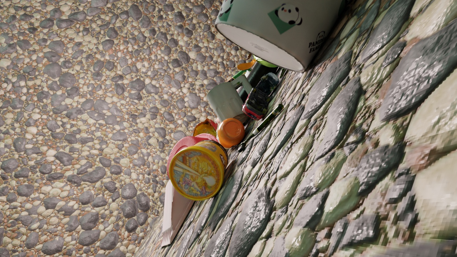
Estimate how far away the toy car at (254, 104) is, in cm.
74.5
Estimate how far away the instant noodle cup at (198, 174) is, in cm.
73.5
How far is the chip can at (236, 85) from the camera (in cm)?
118.0
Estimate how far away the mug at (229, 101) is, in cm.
87.9
